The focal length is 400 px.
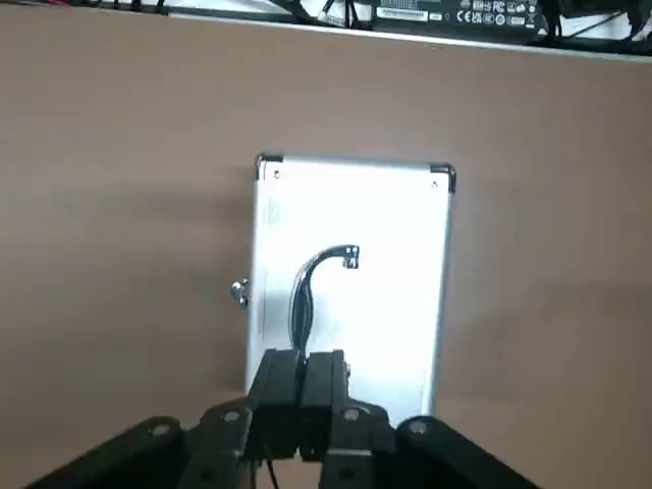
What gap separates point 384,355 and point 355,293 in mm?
61

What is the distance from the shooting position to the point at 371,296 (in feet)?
1.13

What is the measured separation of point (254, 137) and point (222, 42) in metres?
0.11

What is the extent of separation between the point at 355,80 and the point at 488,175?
0.622 ft

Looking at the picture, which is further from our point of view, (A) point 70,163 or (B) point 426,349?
(A) point 70,163

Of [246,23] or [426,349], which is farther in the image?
[246,23]

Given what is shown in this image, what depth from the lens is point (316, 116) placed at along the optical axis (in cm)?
44.9

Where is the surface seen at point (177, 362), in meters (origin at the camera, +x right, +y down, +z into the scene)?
(-0.180, 0.135, 0.467)

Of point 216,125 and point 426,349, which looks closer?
point 426,349

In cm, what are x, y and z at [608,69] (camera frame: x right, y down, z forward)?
(32.4, -20.8, 45.3)

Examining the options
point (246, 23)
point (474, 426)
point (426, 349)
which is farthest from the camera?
point (474, 426)

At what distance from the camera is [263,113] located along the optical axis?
0.45m

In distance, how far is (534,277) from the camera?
0.47 m

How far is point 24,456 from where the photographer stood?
0.47 m

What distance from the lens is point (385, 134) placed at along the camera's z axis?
45.3 cm

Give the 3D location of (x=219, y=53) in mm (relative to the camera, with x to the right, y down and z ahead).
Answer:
(-123, -220, 441)

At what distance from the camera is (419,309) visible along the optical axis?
13.56 inches

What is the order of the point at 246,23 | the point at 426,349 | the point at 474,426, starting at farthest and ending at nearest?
the point at 474,426 > the point at 246,23 > the point at 426,349

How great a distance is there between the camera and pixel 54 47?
43.6 centimetres

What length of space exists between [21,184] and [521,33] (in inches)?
23.03

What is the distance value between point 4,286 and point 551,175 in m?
0.65

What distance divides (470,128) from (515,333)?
251 millimetres

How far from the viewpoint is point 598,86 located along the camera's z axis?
45.4 cm
